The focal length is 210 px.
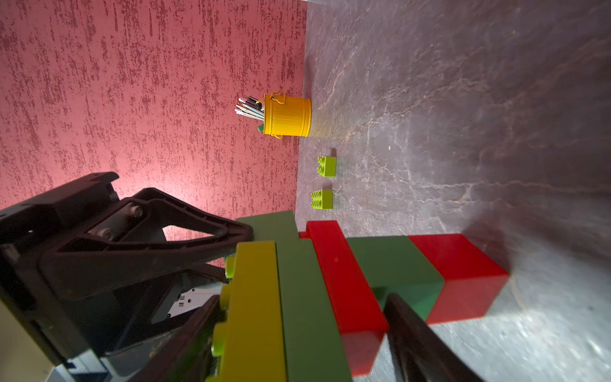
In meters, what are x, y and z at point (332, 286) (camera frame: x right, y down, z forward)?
(0.012, 0.038, 0.087)

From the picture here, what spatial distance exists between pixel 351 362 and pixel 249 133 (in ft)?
2.356

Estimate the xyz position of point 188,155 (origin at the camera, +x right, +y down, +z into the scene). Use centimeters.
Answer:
(-37.9, -9.8, 71.5)

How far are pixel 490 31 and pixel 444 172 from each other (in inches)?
3.03

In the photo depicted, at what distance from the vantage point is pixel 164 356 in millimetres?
61

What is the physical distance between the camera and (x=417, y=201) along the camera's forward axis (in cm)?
17.2

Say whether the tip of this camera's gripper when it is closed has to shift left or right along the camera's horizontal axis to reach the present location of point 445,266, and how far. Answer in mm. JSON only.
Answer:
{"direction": "right", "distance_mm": 71}

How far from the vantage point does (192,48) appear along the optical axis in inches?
25.17

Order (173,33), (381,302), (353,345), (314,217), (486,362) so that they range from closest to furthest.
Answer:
(353,345) → (381,302) → (486,362) → (314,217) → (173,33)

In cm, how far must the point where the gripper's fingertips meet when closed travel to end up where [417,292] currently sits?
5.3

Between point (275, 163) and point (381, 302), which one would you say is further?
point (275, 163)

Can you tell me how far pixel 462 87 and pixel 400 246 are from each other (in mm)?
102

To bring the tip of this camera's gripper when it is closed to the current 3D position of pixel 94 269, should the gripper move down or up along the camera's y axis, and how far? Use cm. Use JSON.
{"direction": "up", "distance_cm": 1.8}

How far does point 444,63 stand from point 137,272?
0.705ft

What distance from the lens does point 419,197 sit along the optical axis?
0.559 feet

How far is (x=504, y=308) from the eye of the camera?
0.110 meters

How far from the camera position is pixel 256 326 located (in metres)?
0.070

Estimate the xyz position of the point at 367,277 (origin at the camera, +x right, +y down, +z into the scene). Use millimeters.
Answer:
(30, 39, 98)

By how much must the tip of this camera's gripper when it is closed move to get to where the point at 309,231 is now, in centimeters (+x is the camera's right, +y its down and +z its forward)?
(0.3, -2.7, 2.4)

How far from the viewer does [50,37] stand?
574 millimetres

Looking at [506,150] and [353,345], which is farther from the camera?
[506,150]

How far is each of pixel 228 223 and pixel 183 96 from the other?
693 mm

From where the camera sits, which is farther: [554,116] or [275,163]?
[275,163]

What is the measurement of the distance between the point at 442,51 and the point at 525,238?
121 mm

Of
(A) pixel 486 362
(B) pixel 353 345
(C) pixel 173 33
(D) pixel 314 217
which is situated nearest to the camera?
(B) pixel 353 345

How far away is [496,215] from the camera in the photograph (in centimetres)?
11.5

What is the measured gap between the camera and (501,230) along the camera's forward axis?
112 millimetres
